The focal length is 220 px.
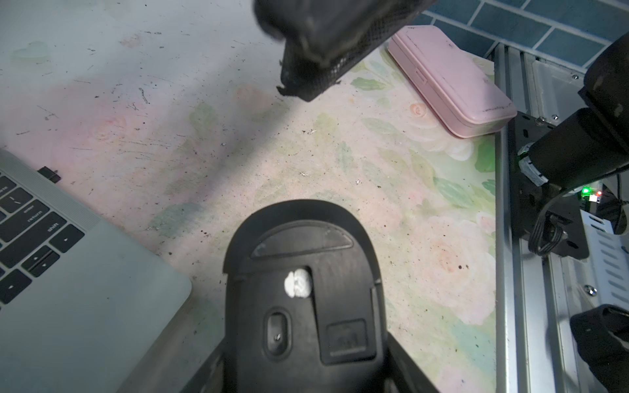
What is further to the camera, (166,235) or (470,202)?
(470,202)

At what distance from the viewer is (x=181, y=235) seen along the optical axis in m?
0.18

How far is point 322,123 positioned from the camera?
0.26 m

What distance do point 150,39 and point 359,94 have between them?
0.914 feet

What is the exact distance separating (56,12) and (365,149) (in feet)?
1.39

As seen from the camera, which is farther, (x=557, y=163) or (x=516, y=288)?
(x=557, y=163)

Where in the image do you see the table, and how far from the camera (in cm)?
[306,163], 22.9 cm

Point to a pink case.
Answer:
(452,84)

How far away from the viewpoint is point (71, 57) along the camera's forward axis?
0.821 feet

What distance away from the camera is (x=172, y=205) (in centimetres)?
18.8

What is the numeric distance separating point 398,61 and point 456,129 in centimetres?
13.8

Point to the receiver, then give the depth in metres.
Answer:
[50,173], 0.179 metres

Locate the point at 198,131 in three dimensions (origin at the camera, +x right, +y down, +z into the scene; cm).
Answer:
(-11.4, -7.7, 22.9)

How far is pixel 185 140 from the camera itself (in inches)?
8.71

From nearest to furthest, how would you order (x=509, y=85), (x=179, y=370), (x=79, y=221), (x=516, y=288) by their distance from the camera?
(x=179, y=370)
(x=79, y=221)
(x=516, y=288)
(x=509, y=85)

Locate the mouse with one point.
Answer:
(340, 282)

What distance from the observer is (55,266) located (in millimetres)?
155

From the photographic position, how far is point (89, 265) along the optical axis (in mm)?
158

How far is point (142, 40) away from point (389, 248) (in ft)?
1.24

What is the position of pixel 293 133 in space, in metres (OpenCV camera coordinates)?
(-0.016, -0.080, 0.245)

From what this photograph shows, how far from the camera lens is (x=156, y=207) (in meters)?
0.19
